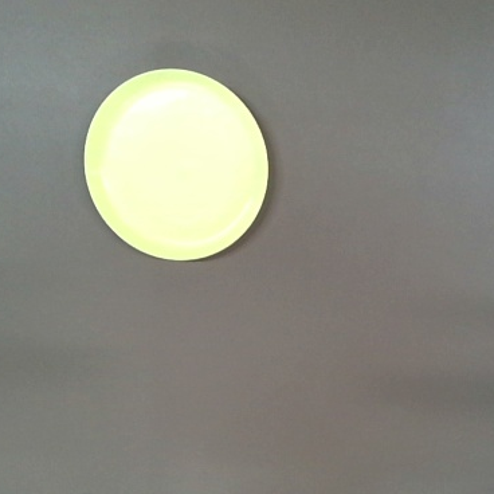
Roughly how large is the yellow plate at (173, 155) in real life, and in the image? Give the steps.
True size ≈ 18.5 cm
Edge pixels: (176, 70), (176, 259)
Size in the image = 259 − 70 = 189 px
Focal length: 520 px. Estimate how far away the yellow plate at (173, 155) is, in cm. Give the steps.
Depth = focal length × true size ÷ size in the image = 520 × 18.5 ÷ 189 = 50.9 cm
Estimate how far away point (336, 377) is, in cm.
59.5
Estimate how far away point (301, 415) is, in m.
0.608
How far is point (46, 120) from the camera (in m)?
0.523
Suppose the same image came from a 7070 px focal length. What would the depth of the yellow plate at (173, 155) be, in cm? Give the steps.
Depth = focal length × true size ÷ size in the image = 7070 × 18.5 ÷ 189 = 692.0 cm
